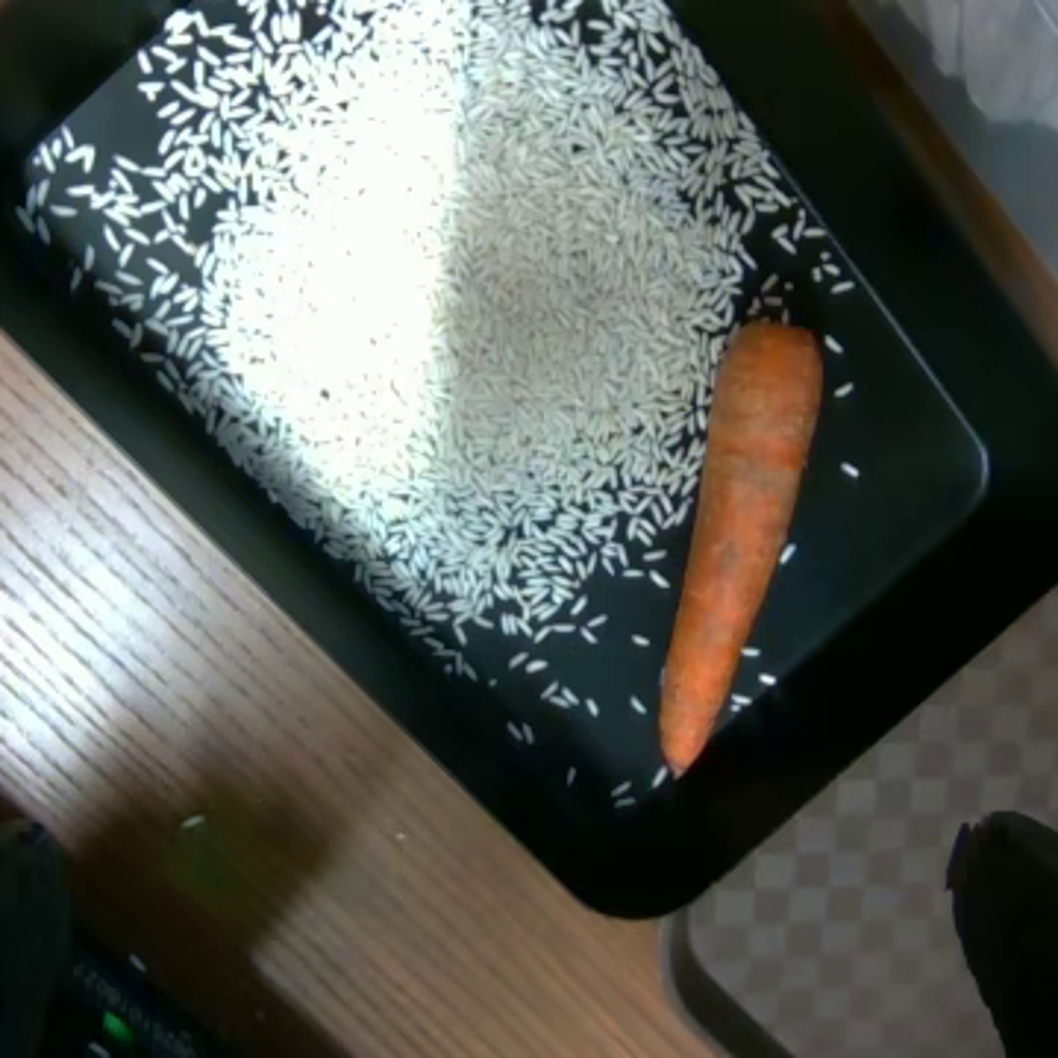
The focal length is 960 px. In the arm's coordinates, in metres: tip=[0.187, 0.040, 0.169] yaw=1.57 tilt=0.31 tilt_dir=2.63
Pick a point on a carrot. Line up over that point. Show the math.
Carrot: pixel (768, 398)
Spot straight below the gripper: (400, 534)
Gap right in the picture ≈ 0.094 m
Gap up in the picture ≈ 0.040 m
Picture right, in the arm's axes = (cos(yaw), sin(yaw)) = (cos(1.57), sin(1.57)) = (0.001, 1.000)
Picture up, in the arm's axes = (-sin(yaw), cos(yaw)) = (-1.000, 0.001)
Move = gap right × picture right + gap up × picture up = 0.094 × (0.001, 1.000) + 0.040 × (-1.000, 0.001) = (-0.040, 0.094) m
Goal = tip + move = (0.187, 0.040) + (-0.040, 0.094) = (0.147, 0.134) m
Distance to move = √((-0.040)² + 0.094²) = 0.102 m
Lined up already (within 0.02 m)? 0.102 ≥ 0.02, so no
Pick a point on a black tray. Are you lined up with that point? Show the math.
Black tray: pixel (944, 539)
Spot straight below the gripper: (400, 534)
Gap right in the picture ≈ 0.165 m
Gap up in the picture ≈ -0.004 m
Picture right, in the arm's axes = (cos(yaw), sin(yaw)) = (cos(1.57), sin(1.57)) = (0.001, 1.000)
Picture up, in the arm's axes = (-sin(yaw), cos(yaw)) = (-1.000, 0.001)
Move = gap right × picture right + gap up × picture up = 0.165 × (0.001, 1.000) + (-0.004) × (-1.000, 0.001) = (0.004, 0.165) m
Goal = tip + move = (0.187, 0.040) + (0.004, 0.165) = (0.191, 0.205) m
Distance to move = √(0.004² + 0.165²) = 0.165 m
Lined up (within 0.02 m)? 0.165 ≥ 0.02, so no
